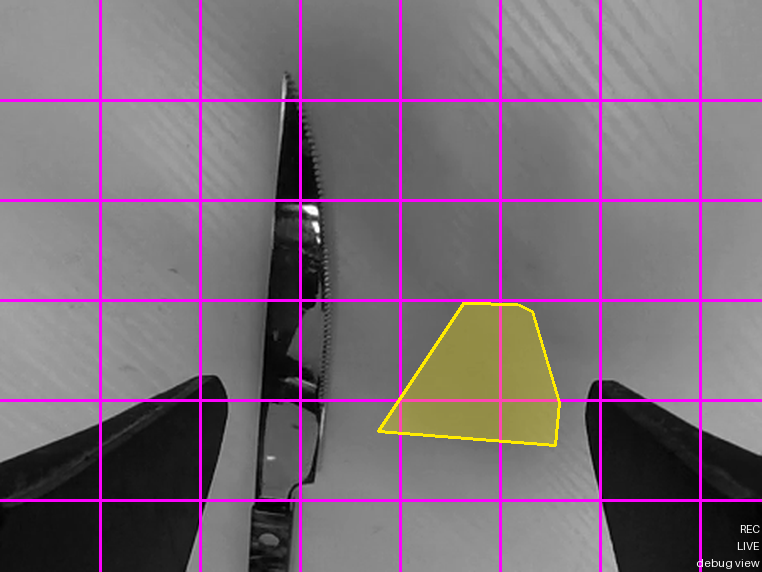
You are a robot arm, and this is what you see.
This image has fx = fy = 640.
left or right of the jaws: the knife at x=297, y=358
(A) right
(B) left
B
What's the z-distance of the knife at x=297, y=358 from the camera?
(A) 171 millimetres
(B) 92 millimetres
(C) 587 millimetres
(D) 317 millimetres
A
